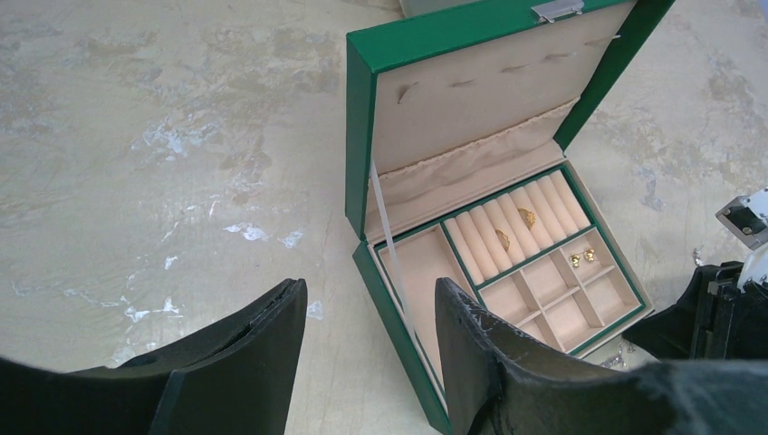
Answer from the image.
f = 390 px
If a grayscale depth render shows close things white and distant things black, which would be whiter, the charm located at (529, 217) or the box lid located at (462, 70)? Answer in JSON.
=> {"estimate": "the box lid"}
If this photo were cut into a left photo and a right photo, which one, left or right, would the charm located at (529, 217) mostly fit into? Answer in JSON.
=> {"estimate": "right"}
